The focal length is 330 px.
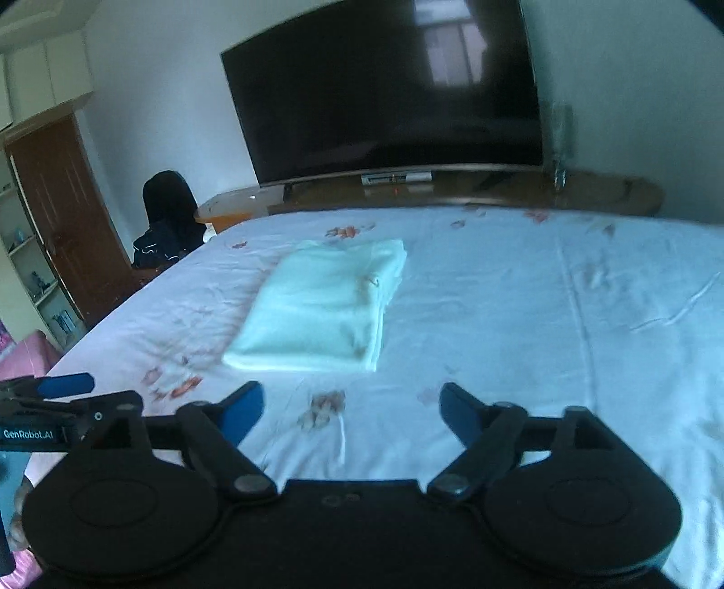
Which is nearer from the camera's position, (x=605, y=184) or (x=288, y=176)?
(x=605, y=184)

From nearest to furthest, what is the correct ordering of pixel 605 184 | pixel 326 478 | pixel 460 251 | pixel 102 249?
pixel 326 478, pixel 460 251, pixel 605 184, pixel 102 249

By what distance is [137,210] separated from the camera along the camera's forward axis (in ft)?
8.70

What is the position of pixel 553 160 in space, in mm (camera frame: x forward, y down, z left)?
(967, -527, -714)

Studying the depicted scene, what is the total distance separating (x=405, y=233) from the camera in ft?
2.03

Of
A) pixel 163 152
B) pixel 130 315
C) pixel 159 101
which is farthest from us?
pixel 163 152

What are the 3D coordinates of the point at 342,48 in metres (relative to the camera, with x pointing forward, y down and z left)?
(0.920, -0.906, 0.038)

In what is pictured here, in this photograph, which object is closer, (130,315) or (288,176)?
(130,315)

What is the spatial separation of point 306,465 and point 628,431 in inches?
11.67

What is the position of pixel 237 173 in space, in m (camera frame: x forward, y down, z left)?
(1.865, -0.823, 0.708)

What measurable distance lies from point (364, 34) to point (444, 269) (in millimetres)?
945

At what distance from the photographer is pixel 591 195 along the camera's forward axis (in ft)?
2.73

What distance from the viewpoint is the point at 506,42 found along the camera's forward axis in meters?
0.69

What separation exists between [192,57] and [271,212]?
124.5 cm

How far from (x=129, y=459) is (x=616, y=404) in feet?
1.16

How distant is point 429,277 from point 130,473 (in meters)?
0.46

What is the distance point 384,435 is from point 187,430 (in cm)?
23.5

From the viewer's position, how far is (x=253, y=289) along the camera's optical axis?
558 millimetres

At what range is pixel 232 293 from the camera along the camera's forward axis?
0.56 metres

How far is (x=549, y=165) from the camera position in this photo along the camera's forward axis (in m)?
1.00

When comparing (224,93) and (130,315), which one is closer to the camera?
(130,315)

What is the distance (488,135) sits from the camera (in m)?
0.93

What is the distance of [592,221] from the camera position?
0.53 meters
